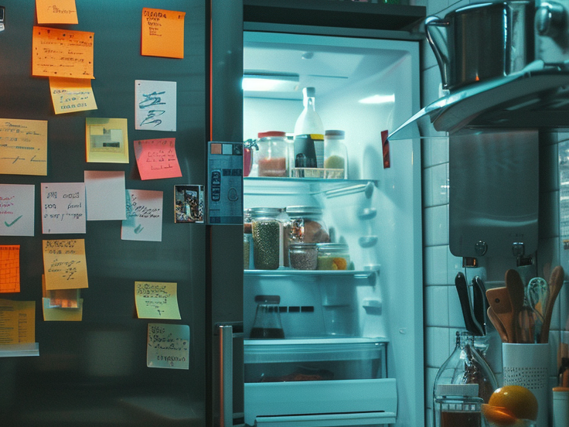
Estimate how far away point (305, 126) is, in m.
2.602
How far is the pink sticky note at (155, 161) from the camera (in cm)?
197.2
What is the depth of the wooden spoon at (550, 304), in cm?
182.5
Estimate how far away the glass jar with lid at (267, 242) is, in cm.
252.9
